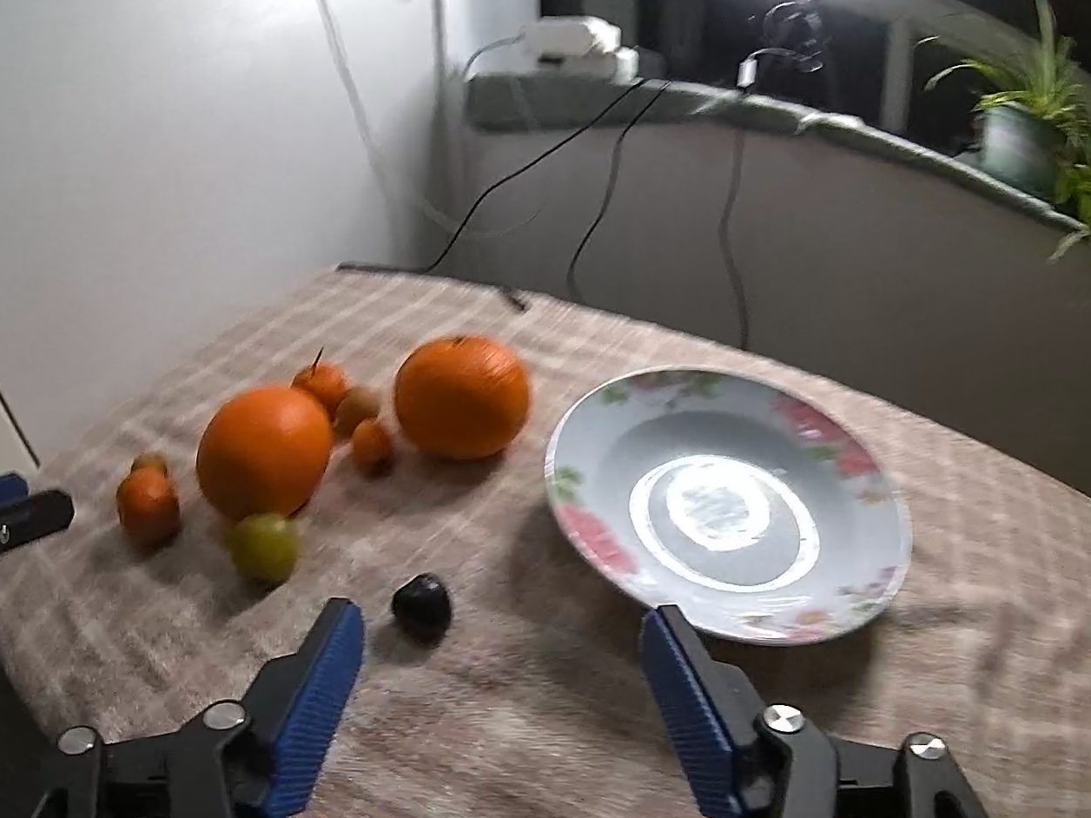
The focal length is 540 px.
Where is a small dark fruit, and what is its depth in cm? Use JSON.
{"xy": [424, 602], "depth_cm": 20.1}
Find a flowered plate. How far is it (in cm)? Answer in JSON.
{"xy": [723, 500], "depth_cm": 25.3}
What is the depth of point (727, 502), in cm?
25.3
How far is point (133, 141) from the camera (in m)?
0.295
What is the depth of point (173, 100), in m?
0.306
